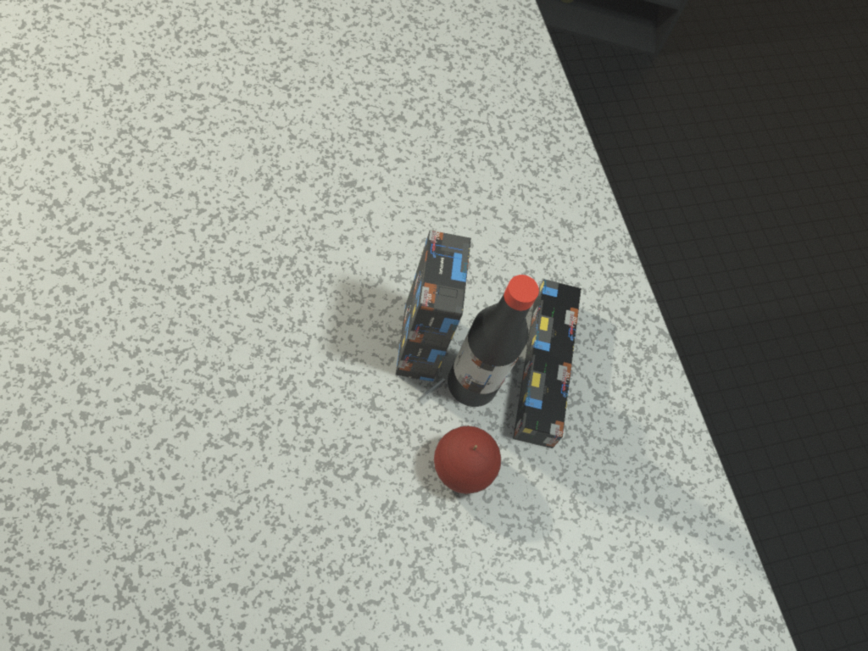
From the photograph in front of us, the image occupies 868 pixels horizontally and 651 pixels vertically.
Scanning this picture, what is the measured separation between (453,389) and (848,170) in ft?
6.046

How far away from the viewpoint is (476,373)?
1027mm

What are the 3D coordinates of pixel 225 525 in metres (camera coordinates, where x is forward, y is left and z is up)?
(0.995, 0.215, -0.207)

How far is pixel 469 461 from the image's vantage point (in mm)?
1003

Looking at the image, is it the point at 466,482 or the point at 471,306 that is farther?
the point at 471,306

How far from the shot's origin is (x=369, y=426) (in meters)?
1.071

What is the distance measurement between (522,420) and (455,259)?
20.5 cm

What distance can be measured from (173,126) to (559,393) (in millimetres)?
582

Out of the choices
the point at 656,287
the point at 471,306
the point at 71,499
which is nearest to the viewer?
the point at 71,499

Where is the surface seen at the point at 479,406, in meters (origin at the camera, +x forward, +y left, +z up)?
(1.105, -0.052, -0.093)

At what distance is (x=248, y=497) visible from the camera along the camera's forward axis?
3.320 feet

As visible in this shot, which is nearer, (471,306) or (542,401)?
(542,401)

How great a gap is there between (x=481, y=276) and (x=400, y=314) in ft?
0.384

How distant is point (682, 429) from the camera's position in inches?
44.81

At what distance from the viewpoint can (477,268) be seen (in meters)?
1.188

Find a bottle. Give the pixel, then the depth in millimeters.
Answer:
[492,345], 973 millimeters

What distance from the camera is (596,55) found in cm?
254.7

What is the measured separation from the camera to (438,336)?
1005 mm
